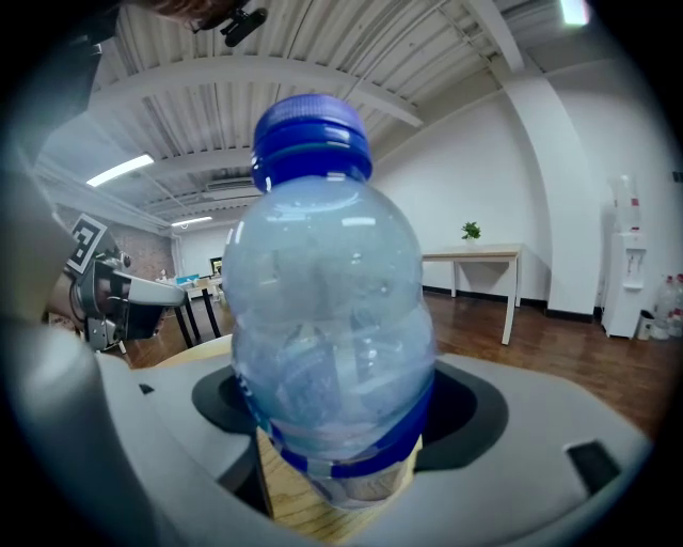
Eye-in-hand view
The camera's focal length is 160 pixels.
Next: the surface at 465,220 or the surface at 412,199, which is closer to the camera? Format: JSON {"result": "surface at 465,220"}
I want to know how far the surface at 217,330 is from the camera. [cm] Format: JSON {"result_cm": 181}
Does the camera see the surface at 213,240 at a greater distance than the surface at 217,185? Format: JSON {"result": true}
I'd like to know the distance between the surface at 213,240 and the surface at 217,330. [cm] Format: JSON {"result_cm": 398}
